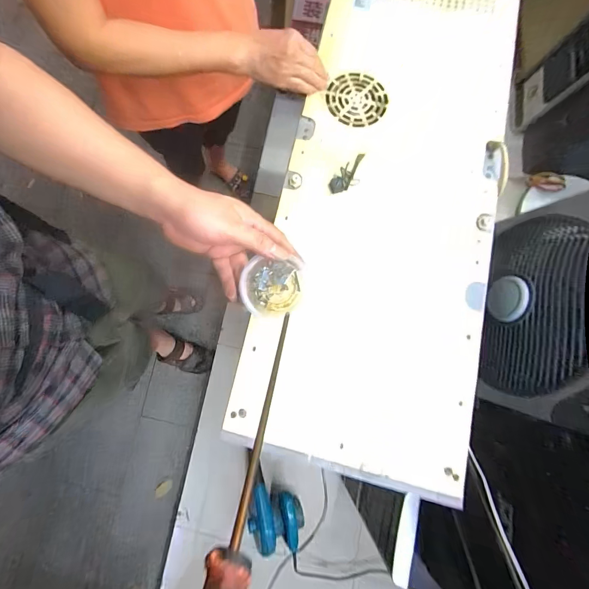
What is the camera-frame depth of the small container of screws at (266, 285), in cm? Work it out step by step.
Opposite edges: (238, 285), (301, 285)
Real size parallel to the image plane ~ 7.5 cm
Size in the image = 301 - 238 = 63 px
Focal length ~ 320 px
Distance = focal length * real size / size in the image = 320 * 7.5 / 63 = 38.1 cm
